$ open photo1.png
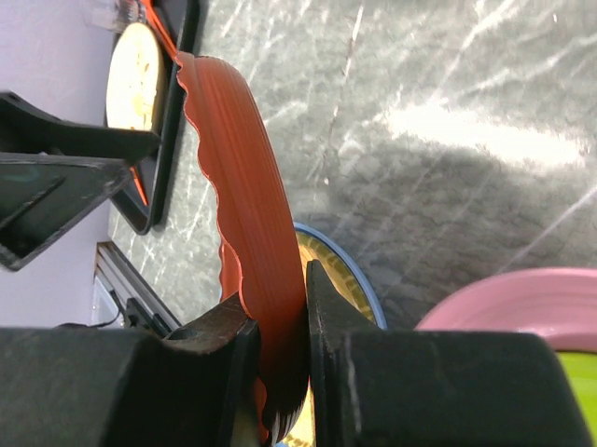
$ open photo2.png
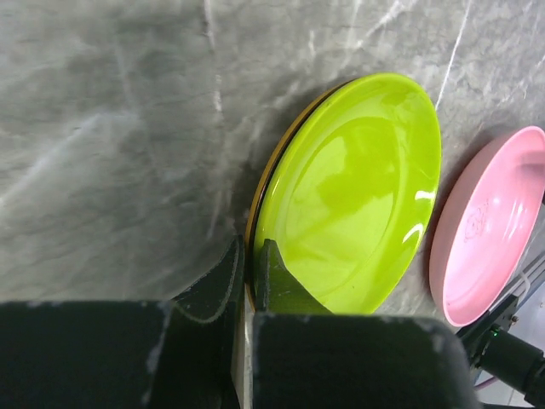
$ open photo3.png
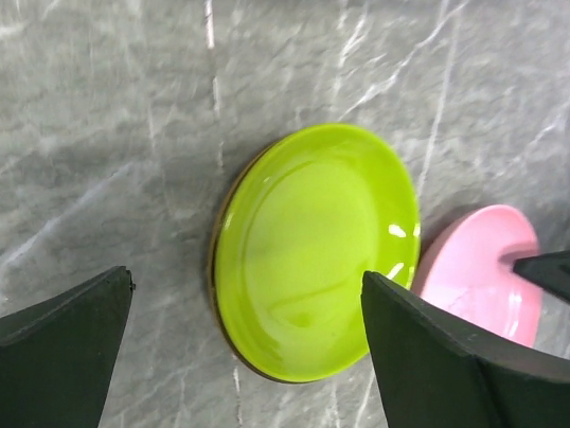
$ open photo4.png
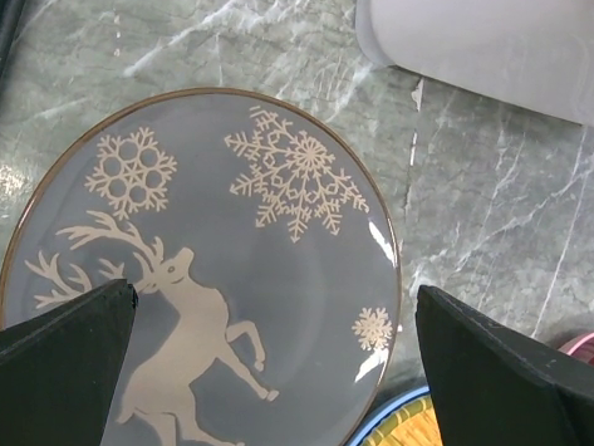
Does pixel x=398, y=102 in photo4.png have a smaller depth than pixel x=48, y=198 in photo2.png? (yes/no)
no

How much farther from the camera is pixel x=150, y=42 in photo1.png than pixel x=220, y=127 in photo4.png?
24.7cm

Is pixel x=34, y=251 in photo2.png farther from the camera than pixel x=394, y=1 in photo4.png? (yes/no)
no

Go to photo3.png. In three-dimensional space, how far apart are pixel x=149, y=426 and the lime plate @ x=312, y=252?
13.1cm

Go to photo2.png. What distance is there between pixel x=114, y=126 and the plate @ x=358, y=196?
13.8cm

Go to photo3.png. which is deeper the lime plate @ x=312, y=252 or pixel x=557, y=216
pixel x=557, y=216

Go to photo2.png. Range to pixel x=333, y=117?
16.3cm

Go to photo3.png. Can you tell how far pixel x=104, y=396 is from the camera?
12.0cm

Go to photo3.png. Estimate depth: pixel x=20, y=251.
16.6cm

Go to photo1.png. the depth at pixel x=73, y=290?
73.6cm

